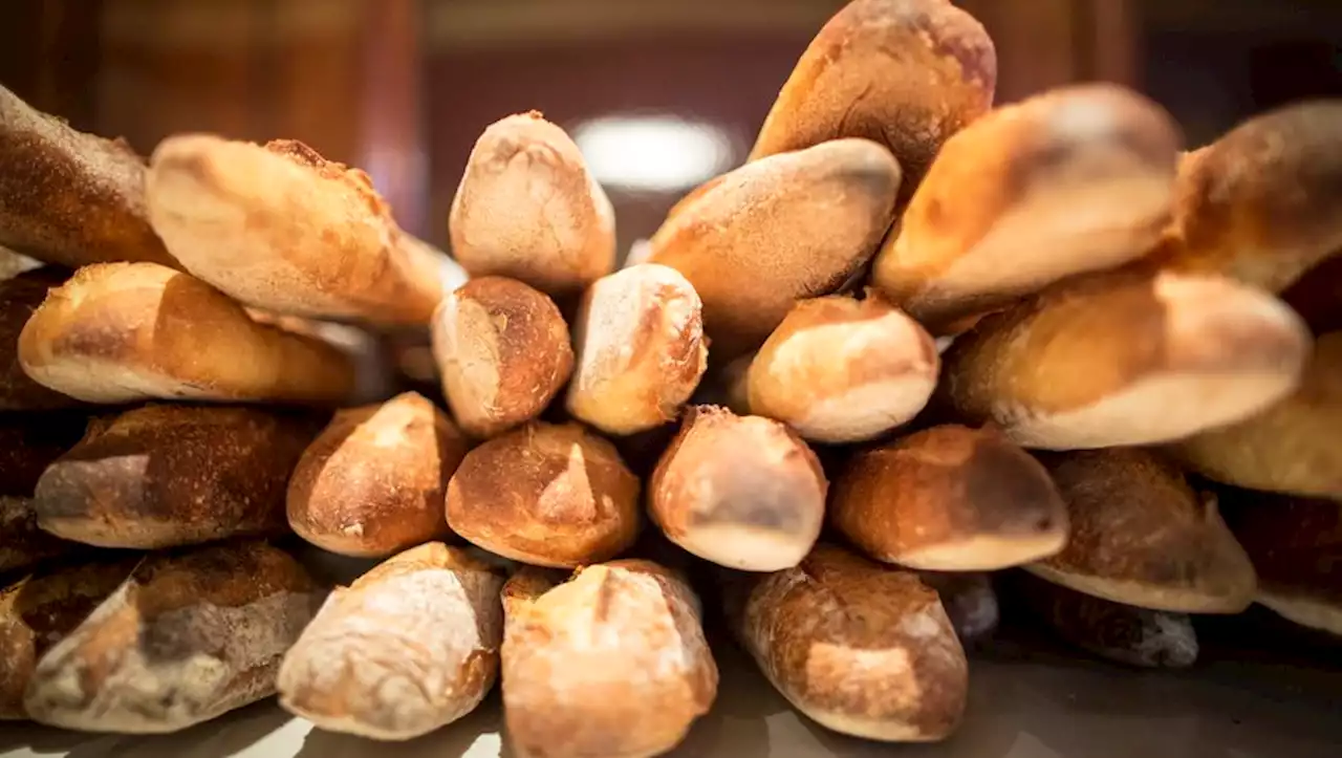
Would you mind estimating how wide the baguette located at <1126, 361> is? -> 6.1 cm
How far away does the baguette located at <1126, 361> sit from the point where this was shot? -> 44.2 cm
